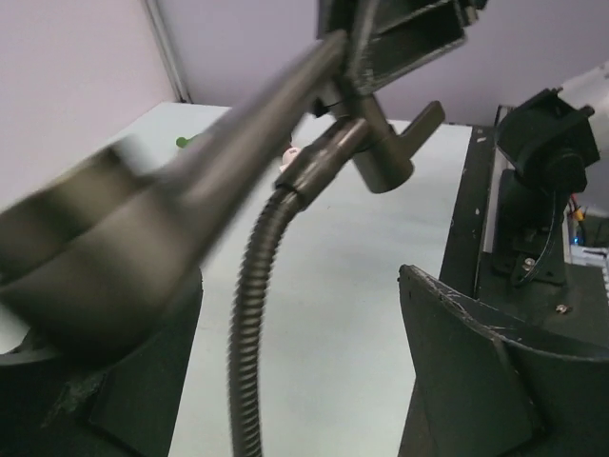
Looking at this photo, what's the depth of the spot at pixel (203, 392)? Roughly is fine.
It's 348 mm away.
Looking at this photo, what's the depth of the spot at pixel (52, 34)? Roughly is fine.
It's 640 mm away.
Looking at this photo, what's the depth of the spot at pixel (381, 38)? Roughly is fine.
It's 183 mm away.
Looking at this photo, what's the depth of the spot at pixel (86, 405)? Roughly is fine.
It's 70 mm away.
